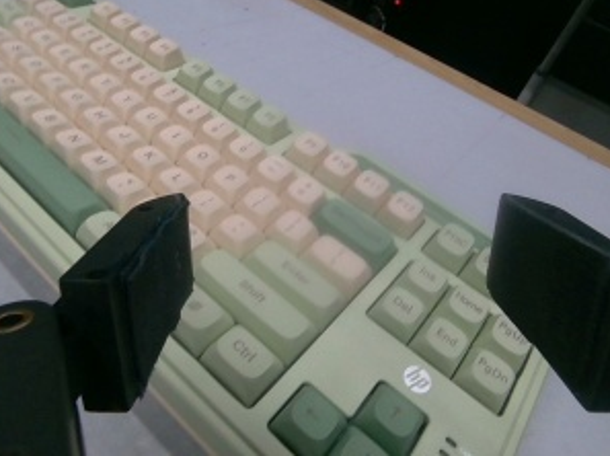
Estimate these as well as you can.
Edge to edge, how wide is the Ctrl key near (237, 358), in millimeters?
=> A grasp on the Ctrl key near (237, 358) requires a jaw opening of about 22 mm.
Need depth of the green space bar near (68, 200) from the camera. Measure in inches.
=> Looking through the camera, the green space bar near (68, 200) is about 6.8 in away.
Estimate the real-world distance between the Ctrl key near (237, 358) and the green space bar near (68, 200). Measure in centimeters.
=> Between the Ctrl key near (237, 358) and the green space bar near (68, 200), the distance is 9.3 cm.
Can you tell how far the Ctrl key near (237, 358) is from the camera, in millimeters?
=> The Ctrl key near (237, 358) lies at roughly 143 mm from the camera.
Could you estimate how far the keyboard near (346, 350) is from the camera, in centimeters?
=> The z-distance from the camera to the keyboard near (346, 350) is 16.0 cm.
